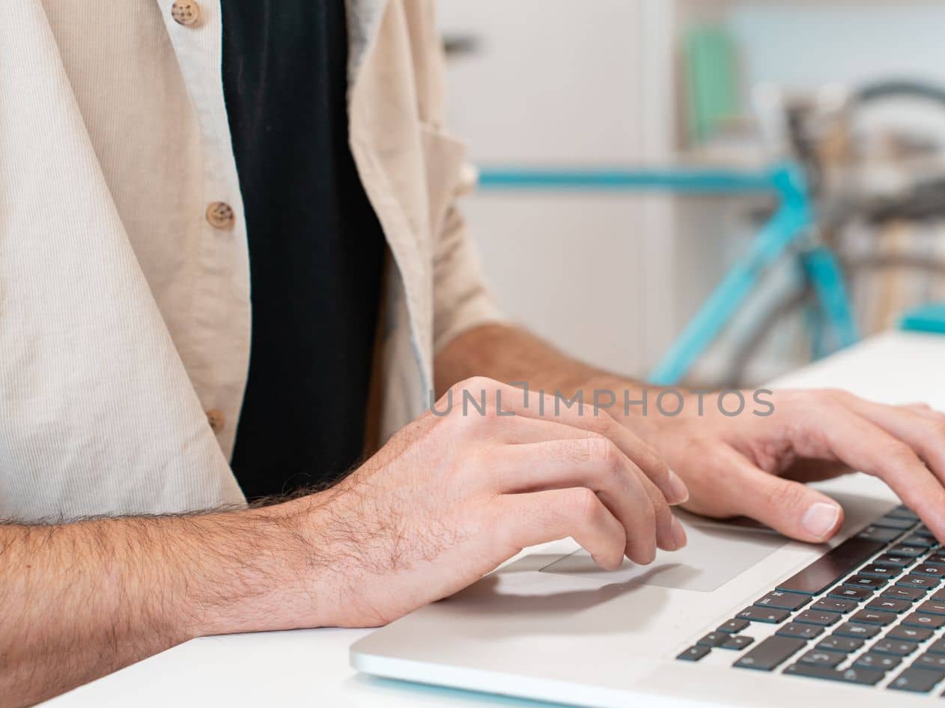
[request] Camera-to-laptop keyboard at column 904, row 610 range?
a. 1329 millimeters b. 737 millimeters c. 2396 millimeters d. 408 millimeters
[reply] b.
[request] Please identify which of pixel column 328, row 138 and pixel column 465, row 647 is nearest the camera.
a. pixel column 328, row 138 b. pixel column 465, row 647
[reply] b.
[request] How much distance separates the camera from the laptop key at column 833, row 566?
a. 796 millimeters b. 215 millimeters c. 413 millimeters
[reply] a.
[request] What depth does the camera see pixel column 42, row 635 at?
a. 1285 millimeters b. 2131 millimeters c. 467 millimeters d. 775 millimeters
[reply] d.
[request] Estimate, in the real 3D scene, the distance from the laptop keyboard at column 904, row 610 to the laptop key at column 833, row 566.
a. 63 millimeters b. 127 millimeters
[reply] a.
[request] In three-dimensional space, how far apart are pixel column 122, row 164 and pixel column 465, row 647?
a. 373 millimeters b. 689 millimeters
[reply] a.
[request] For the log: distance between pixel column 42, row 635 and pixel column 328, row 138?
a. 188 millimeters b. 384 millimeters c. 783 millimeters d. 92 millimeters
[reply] b.
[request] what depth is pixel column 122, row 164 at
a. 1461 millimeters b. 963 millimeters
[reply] b.
